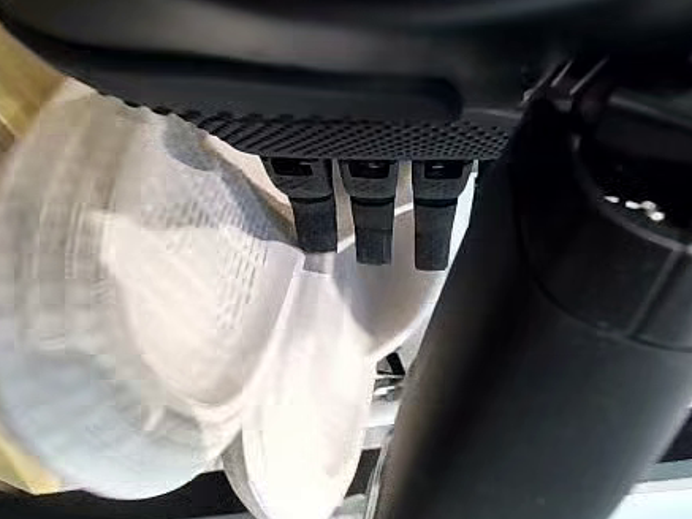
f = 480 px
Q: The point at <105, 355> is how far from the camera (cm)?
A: 11.0 cm.
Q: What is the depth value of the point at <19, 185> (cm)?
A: 10.8 cm.
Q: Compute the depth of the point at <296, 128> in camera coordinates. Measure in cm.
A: 8.2 cm.
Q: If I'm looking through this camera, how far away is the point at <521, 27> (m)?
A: 0.044 m.
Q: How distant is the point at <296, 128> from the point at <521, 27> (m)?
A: 0.046 m.
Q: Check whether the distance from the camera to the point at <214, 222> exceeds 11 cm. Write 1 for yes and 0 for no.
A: 1
